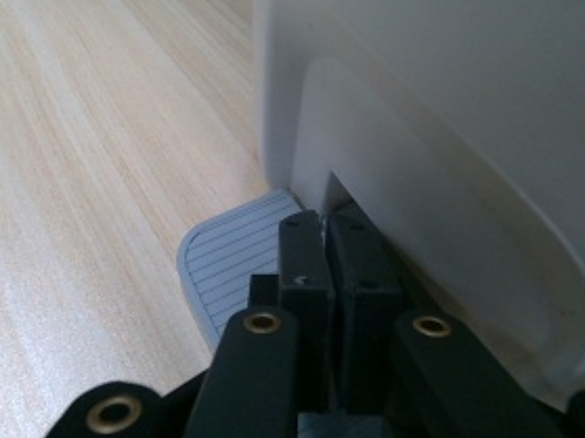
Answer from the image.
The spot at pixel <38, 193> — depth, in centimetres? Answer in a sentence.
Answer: The spot at pixel <38, 193> sits 13.0 centimetres from the camera.
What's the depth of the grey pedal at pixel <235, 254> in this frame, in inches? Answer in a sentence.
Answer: From the viewpoint of this photo, the grey pedal at pixel <235, 254> is 3.9 inches away.
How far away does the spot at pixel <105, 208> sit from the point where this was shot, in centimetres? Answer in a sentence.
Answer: The range from the camera to the spot at pixel <105, 208> is 13.0 centimetres.
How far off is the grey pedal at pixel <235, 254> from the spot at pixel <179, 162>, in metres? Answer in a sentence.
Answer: The distance from the spot at pixel <179, 162> to the grey pedal at pixel <235, 254> is 0.055 metres.
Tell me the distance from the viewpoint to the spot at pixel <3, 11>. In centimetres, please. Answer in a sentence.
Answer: In this image, the depth of the spot at pixel <3, 11> is roughly 17.5 centimetres.
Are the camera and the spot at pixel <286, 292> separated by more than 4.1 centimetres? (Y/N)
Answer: Y
